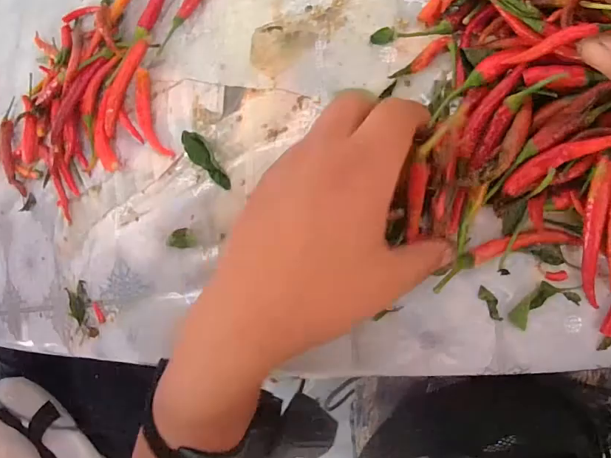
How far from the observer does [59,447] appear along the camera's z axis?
50.0 centimetres

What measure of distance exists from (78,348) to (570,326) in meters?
0.360

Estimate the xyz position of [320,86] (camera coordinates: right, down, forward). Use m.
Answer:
(0.007, -0.086, 0.267)

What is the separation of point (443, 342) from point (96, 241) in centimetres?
26.0

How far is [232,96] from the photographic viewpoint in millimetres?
288

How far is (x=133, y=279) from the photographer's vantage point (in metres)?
0.312

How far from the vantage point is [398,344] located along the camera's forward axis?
250mm

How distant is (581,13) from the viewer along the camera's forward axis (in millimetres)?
194

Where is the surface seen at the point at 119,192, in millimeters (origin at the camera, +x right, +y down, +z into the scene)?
(-140, -28, 319)

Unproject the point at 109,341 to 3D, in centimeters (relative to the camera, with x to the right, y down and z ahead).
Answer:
(-15.3, 8.3, 32.0)

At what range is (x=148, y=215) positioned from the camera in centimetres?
30.5

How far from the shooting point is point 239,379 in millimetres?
181

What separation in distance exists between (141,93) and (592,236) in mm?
305

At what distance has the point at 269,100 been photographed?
279 mm

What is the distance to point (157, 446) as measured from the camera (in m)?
0.208
